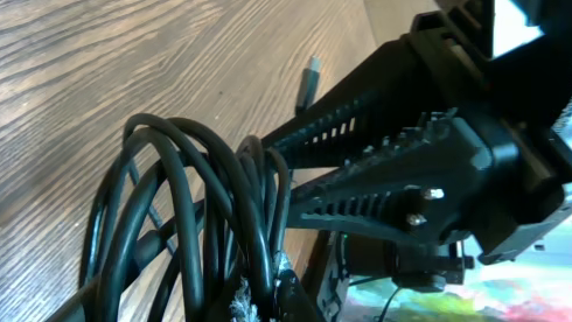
(1) Find the real distance, not the image one, between the spot at (4, 55) and the spot at (396, 235). Use centimeters. A rough figure will do. Format: JSON
Solution: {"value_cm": 21}
(2) How far into the scene is the spot at (278, 1), counting from the camera? Use centimeters. A rough figure will do. Format: JSON
Solution: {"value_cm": 47}
(3) Of the spot at (138, 20) and the spot at (396, 235), which lies nearer to the camera? Format: JSON
Solution: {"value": "spot at (396, 235)"}
(4) I'd like the distance from the camera to the spot at (493, 296). Use centimeters. A rough figure will do. Format: JSON
Solution: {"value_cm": 133}
